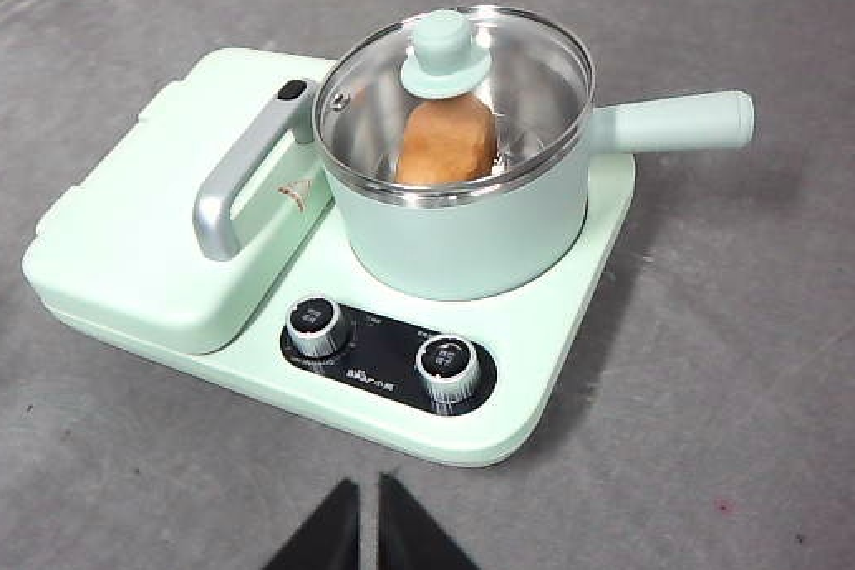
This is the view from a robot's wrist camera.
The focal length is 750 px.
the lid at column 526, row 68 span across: 9.9 cm
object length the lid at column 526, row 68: 15.3 cm
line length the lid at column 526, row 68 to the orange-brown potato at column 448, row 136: 7.1 cm
